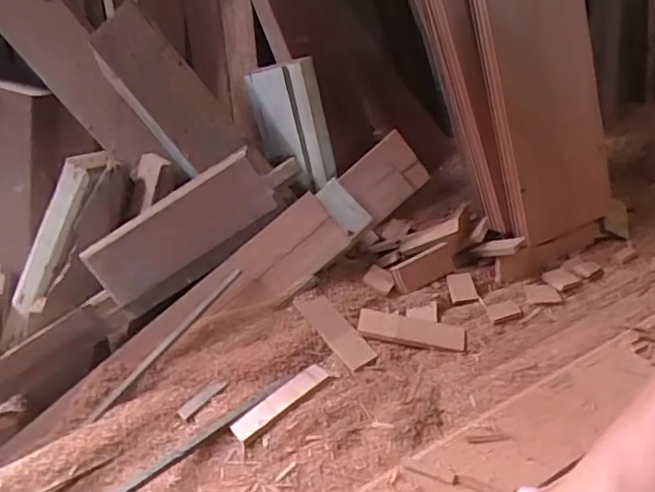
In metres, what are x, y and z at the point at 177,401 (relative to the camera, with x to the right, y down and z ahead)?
(-0.224, 0.232, 0.850)

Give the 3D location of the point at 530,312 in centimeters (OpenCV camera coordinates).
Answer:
(31.6, 10.3, 88.5)

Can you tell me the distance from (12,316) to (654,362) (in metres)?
1.060

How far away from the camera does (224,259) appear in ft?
3.000

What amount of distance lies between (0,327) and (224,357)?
0.490 meters

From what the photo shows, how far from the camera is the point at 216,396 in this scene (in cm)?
82.9

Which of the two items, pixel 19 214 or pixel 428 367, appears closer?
pixel 428 367

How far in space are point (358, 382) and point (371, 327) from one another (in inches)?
3.89

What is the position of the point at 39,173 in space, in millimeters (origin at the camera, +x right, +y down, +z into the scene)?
(-546, -138, 1079)

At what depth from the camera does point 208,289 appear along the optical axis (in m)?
0.920

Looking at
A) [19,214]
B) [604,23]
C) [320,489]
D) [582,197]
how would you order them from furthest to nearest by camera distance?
[604,23]
[582,197]
[19,214]
[320,489]

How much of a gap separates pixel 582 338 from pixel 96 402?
74.6 centimetres

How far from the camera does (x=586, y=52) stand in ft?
3.692

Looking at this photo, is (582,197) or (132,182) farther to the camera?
(582,197)

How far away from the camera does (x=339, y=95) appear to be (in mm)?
1144

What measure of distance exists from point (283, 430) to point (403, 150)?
18.78 inches

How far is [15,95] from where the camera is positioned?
102.0 cm

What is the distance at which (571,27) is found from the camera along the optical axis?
42.02 inches

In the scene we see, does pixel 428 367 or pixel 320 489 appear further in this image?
pixel 428 367

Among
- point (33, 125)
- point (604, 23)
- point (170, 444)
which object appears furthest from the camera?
point (604, 23)

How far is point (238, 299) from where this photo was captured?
0.914 m

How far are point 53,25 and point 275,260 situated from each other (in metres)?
0.548

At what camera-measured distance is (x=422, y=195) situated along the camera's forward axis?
113.2 cm
